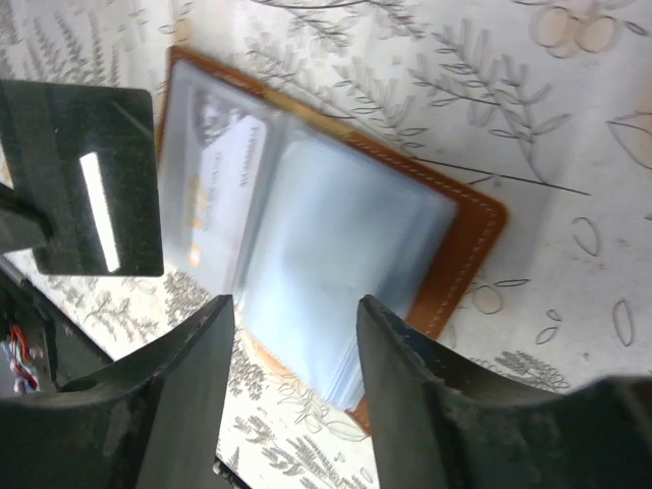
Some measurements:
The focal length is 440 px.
> How far is the spot at (361,233) from me, looking through this camera (mm)?
149 mm
> is the spot at (260,193) further away than 90 mm from cam
yes
> I'd like to know the distance between the spot at (260,193) and the spot at (285,184). [mm]
14 mm
> Estimate how far from the lens the spot at (285,184) is. [mm]
162 mm
> What's the camera's distance to the spot at (265,402) (mm)?
220 mm
> what is distance of the spot at (37,338) to the camera
[mm]
394 mm
> Tell me: the spot at (404,32) or the spot at (17,357), which is nearer the camera?
the spot at (404,32)
